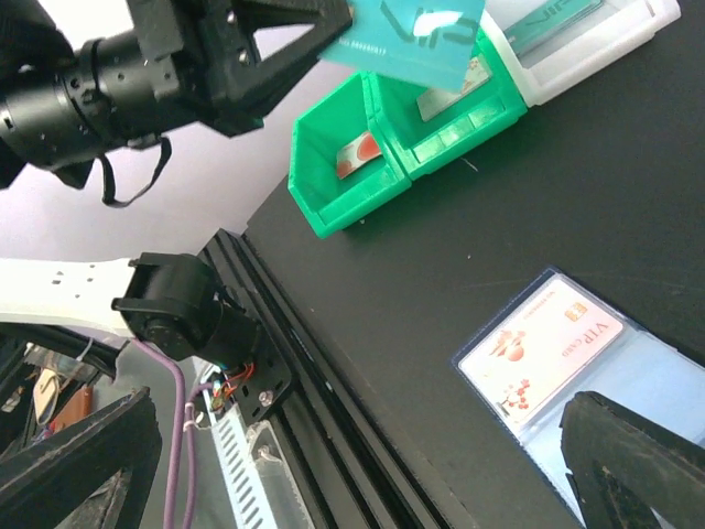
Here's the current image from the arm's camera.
1. Split the photo with one vertical cut so the teal card at (420,41) and the pale card at (559,330) land in different parts: is the pale card at (559,330) in the left or right part?
Right.
2. Tap the pale card at (559,330) on its left side, camera view. Does the pale card at (559,330) end up closer or farther, relative to the teal card at (420,41)?
Farther.
